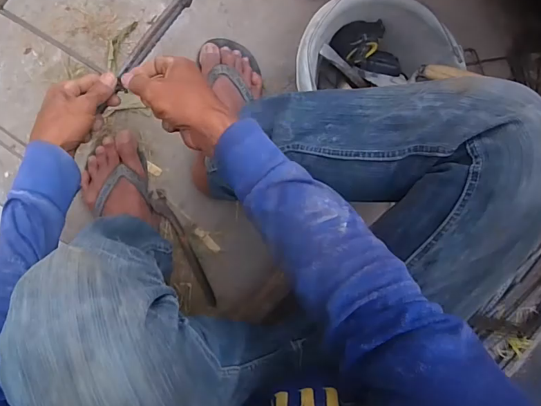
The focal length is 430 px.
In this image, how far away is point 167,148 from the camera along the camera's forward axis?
2.186 ft

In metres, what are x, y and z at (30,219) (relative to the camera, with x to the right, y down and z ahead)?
(-0.226, 0.016, 0.356)

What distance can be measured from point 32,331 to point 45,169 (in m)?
0.225

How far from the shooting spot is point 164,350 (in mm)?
216

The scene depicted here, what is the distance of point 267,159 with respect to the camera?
381 millimetres

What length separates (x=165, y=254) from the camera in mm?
564

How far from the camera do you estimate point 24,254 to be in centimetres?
34.4

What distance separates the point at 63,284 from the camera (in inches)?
8.91

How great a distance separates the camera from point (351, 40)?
22.87 inches

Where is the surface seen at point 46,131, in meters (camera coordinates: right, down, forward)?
(-0.225, -0.075, 0.385)

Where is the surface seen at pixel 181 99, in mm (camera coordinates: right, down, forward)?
(-85, -102, 404)

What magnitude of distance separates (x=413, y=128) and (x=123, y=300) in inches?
11.79

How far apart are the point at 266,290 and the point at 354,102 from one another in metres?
0.308

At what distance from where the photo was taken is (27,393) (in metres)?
0.188

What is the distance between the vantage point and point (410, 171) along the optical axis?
1.293ft
